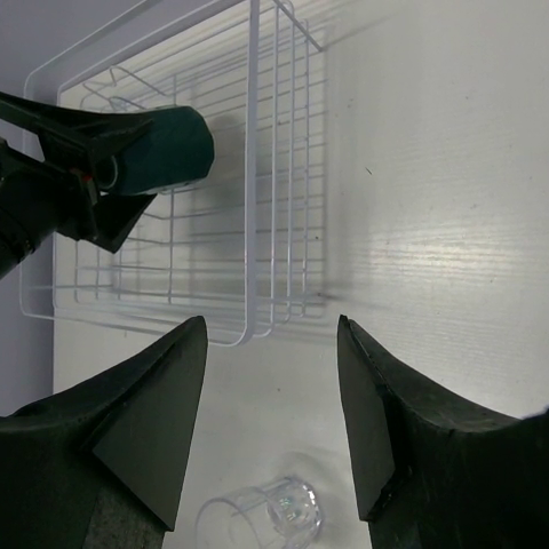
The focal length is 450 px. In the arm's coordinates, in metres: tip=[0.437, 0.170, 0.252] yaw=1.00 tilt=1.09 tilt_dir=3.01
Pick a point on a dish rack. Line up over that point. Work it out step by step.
Dish rack: pixel (224, 248)
Spot straight below the gripper: (486, 310)
Gap right in the picture ≈ -0.276 m
Gap up in the picture ≈ 0.065 m
Picture right, in the arm's axes = (cos(yaw), sin(yaw)) = (cos(1.00), sin(1.00)) = (0.540, 0.841)
Picture up, in the arm's axes = (-sin(yaw), cos(yaw)) = (-0.841, 0.540)
Move = gap right × picture right + gap up × picture up = -0.276 × (0.540, 0.841) + 0.065 × (-0.841, 0.540) = (-0.204, -0.197) m
Goal = tip + move = (0.437, 0.170) + (-0.204, -0.197) = (0.233, -0.027) m
Length of the move = √((-0.204)² + (-0.197)²) = 0.284 m
Lined up before moving (within 0.02 m)? 0.284 ≥ 0.02, so no
